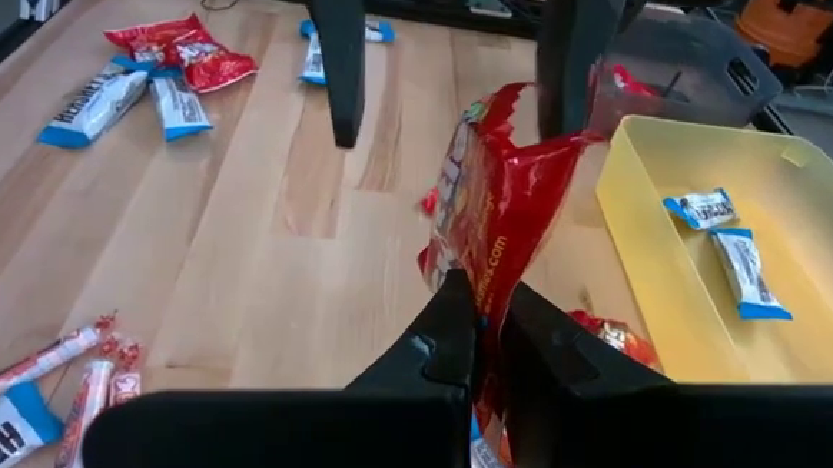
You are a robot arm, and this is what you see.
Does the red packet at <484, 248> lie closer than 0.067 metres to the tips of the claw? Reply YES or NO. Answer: YES
